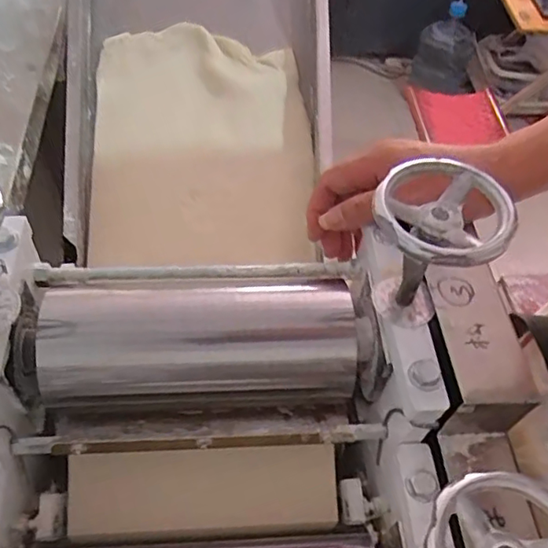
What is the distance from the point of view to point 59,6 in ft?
2.426

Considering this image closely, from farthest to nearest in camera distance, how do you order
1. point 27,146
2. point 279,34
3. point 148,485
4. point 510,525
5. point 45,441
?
point 279,34 > point 27,146 > point 148,485 > point 45,441 > point 510,525

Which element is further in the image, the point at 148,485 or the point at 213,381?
the point at 148,485

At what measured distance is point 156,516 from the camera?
1.485 feet

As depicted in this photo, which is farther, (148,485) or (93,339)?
(148,485)

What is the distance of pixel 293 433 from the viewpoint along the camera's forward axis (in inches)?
16.27

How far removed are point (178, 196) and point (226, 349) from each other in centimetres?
25.6

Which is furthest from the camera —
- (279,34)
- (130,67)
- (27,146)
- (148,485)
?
(279,34)

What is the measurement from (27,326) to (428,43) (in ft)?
8.445

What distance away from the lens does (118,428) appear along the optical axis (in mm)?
422

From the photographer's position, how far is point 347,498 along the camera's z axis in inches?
17.17

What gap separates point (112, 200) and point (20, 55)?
0.200 m

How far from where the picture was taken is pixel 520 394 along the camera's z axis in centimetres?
35.2

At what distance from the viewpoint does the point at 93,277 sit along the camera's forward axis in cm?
47.3

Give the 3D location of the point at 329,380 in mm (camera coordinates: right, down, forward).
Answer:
(41, 79, 417)

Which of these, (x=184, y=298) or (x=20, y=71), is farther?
(x=20, y=71)

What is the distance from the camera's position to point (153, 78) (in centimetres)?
66.8

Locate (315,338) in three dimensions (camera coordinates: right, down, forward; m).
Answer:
(0.030, 0.048, 0.418)

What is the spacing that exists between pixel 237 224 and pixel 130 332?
249 millimetres

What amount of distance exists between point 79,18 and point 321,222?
391 millimetres

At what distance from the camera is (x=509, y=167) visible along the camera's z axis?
16.55 inches

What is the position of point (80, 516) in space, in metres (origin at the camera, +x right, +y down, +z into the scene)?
(-0.154, 0.193, 0.435)

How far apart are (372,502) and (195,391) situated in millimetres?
161
